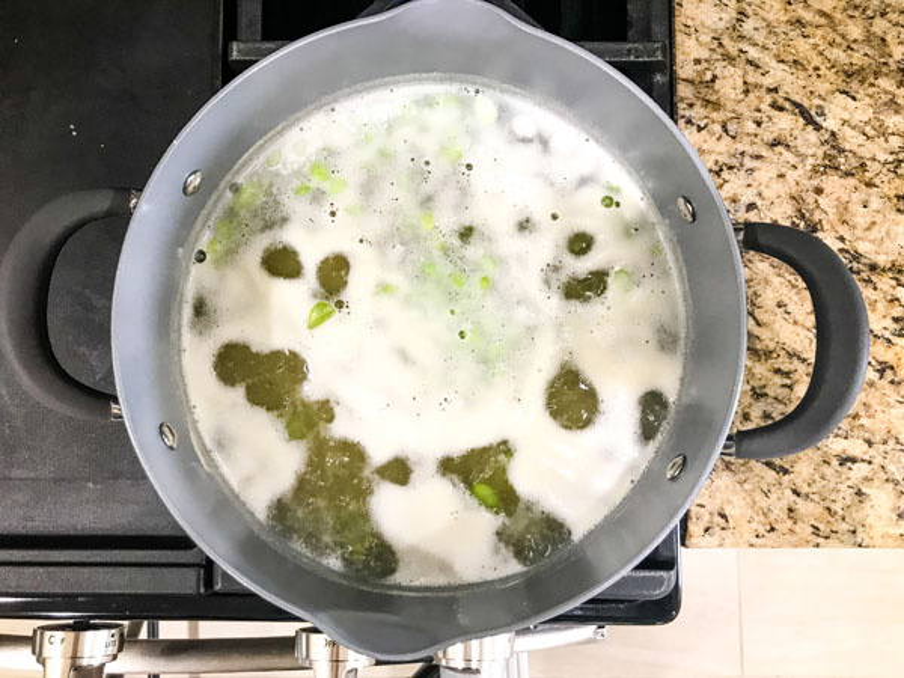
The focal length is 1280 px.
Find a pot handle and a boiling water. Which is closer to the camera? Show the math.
Pot handle: pixel (829, 344), depth ≈ 50.2 cm
Boiling water: pixel (431, 330), depth ≈ 56.2 cm
Compare the depths: 50.2 < 56.2
Closer to the camera: pot handle
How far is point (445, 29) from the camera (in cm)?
52.1
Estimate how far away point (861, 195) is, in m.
0.57
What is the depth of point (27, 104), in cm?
57.2
